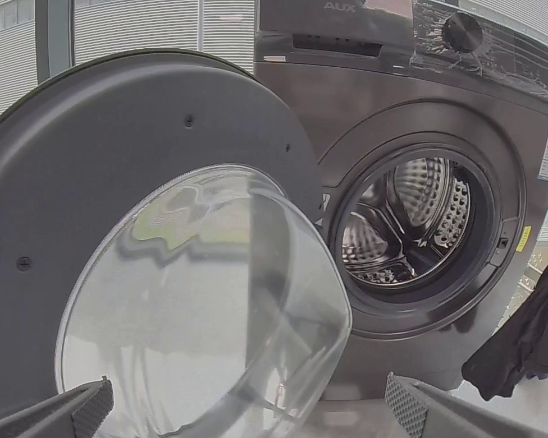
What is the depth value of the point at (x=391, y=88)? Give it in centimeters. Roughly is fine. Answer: The point at (x=391, y=88) lies at roughly 38 cm from the camera.
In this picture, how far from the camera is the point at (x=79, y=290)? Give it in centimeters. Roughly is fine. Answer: Measured from the camera, the point at (x=79, y=290) is 14 cm away.
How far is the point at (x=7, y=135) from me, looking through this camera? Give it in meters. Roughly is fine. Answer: From where the picture was taken, the point at (x=7, y=135) is about 0.10 m away.
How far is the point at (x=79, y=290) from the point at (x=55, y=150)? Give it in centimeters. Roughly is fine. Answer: The straight-line distance between the point at (x=79, y=290) and the point at (x=55, y=150) is 8 cm.
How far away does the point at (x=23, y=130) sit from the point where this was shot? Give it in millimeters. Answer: From the lens, the point at (x=23, y=130) is about 106 mm away.
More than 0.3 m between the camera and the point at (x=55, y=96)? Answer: No.
